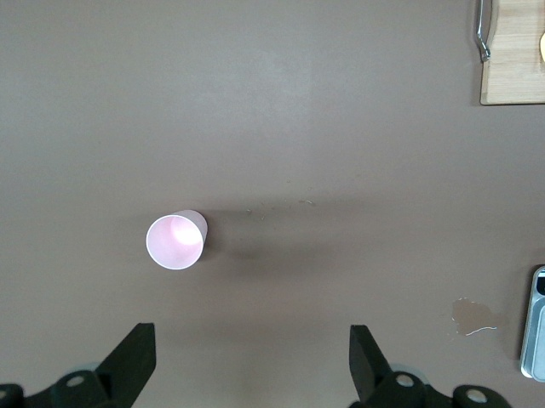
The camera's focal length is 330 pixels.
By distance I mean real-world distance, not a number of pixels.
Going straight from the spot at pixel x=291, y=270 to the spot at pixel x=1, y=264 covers 18.7 in.
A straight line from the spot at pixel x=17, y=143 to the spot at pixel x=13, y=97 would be 2.6 in long.
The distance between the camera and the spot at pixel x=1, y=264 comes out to 21.0 in.
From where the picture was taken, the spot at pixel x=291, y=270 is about 21.3 in away.
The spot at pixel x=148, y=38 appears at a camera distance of 18.4 in.
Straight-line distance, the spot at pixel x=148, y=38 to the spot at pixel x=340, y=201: 14.5 in.
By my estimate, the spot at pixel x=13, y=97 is 18.9 in from the camera.
